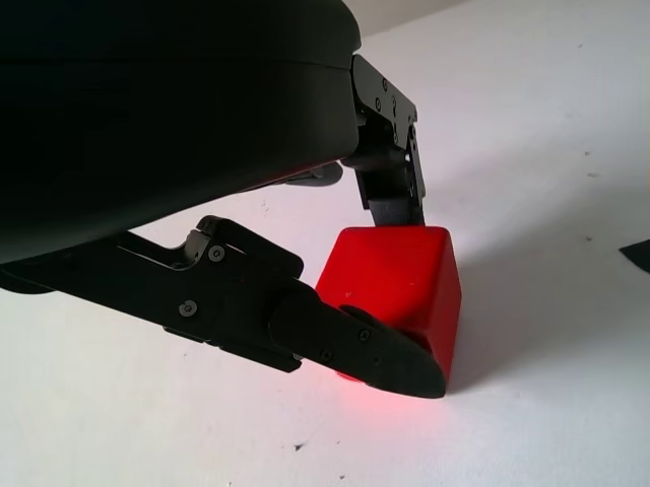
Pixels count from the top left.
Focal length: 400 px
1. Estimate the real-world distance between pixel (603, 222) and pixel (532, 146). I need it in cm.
I get 7.4 cm.
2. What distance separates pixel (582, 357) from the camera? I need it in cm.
The depth is 15.9 cm.
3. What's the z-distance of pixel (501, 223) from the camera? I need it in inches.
Looks like 8.6 in.
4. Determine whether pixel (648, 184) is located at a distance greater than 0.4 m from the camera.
nope
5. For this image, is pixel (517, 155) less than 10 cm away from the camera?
nope
